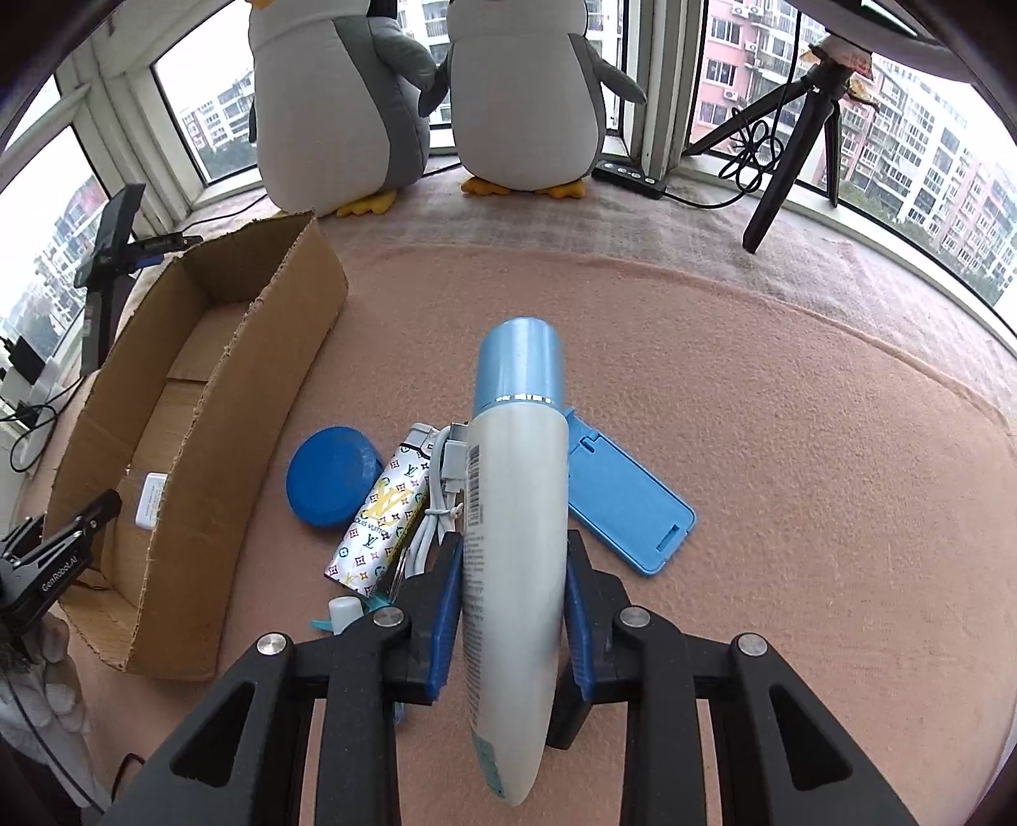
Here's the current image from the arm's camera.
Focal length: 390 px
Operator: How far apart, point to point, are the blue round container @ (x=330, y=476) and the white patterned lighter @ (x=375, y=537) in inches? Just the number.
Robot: 1.6
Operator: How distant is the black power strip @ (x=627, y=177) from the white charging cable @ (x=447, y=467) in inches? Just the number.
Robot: 11.8
